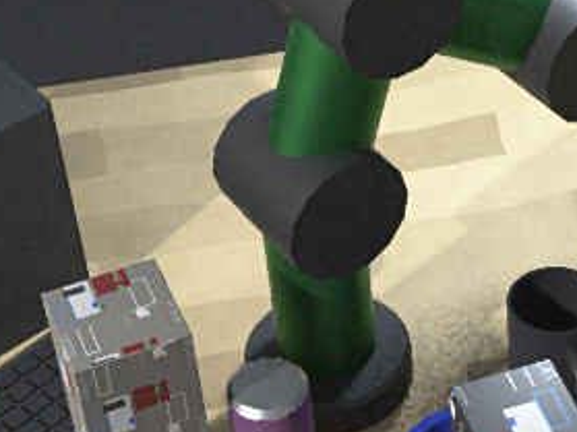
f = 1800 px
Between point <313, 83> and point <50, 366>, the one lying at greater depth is point <50, 366>.
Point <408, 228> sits 1.5 m from the camera.
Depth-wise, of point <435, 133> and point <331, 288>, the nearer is point <331, 288>.
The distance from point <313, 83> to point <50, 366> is 0.3 m.
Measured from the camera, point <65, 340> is 1.1 m away.
